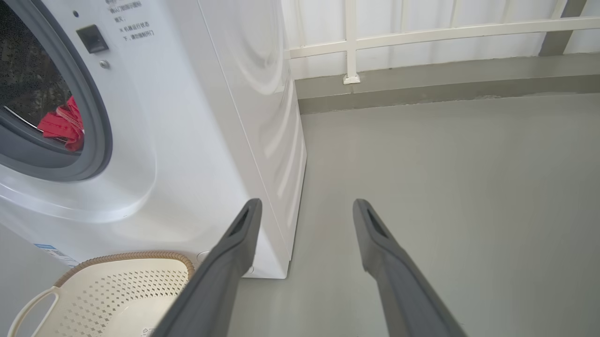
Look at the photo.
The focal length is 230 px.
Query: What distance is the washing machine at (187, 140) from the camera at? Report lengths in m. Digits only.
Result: 0.255
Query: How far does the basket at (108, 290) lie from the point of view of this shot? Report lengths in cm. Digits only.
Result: 48.9
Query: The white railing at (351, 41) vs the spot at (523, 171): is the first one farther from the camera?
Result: Yes.
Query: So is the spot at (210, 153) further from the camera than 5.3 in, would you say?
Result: Yes.
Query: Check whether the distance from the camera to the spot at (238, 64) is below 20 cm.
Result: No.
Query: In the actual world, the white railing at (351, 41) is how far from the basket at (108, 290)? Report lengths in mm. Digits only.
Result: 1200
